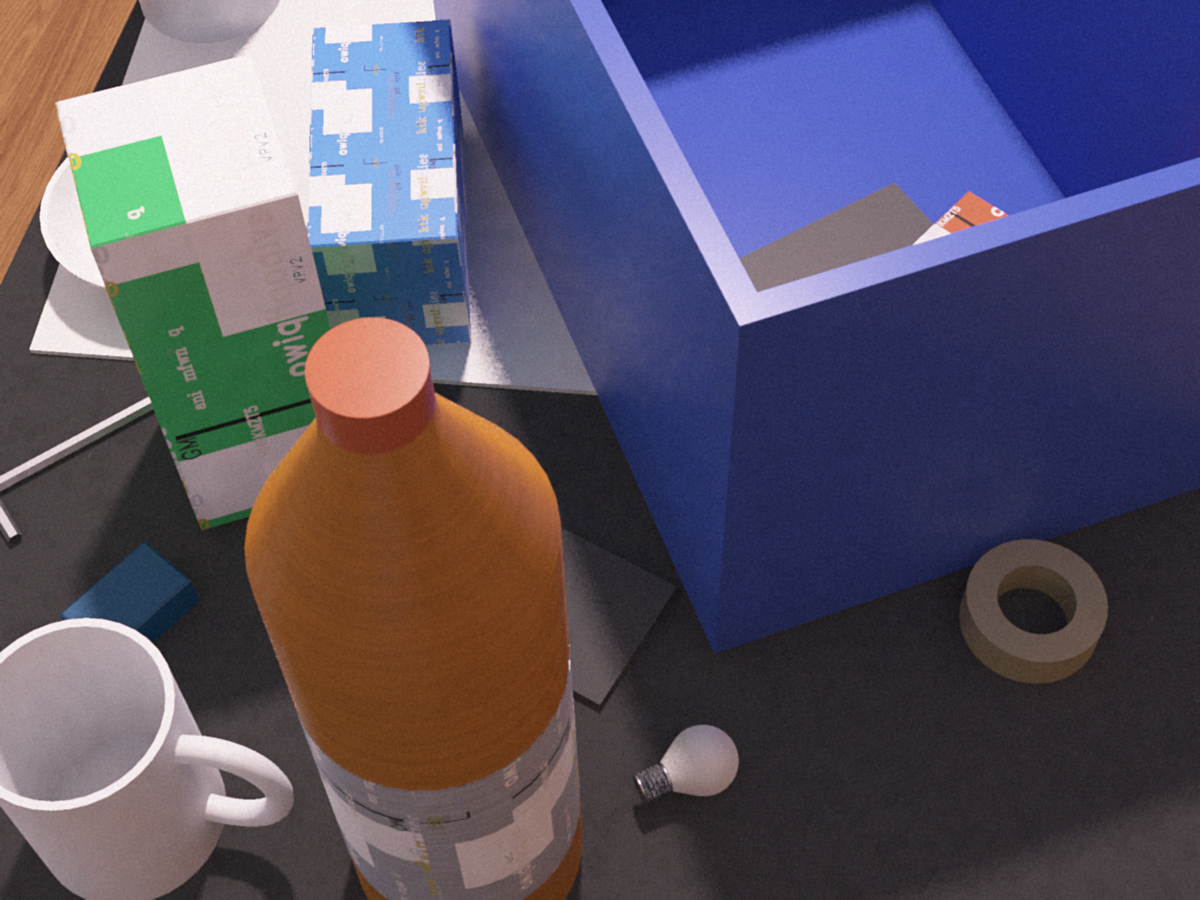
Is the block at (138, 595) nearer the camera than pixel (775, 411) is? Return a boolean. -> False
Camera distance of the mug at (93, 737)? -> Around 70.6 centimeters
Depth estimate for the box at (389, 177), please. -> Around 77.7 centimeters
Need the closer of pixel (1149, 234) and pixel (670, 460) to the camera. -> Pixel (1149, 234)
